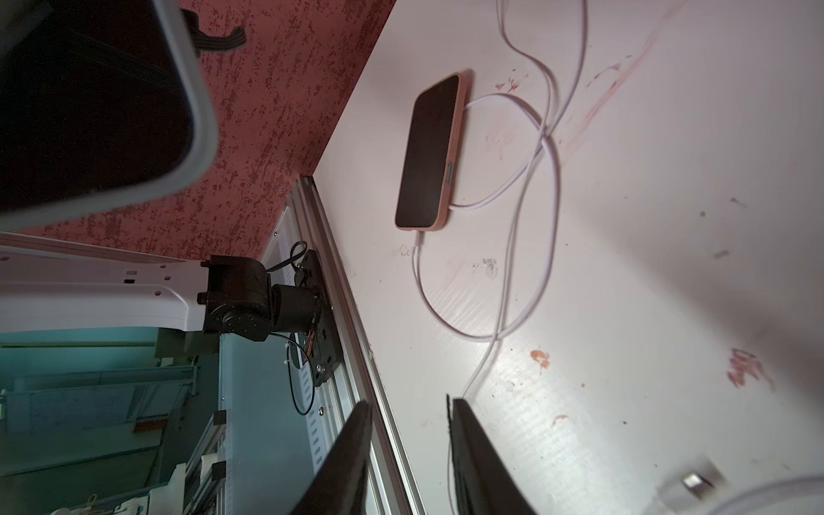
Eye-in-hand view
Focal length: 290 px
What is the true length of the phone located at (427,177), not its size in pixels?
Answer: 5.9 inches
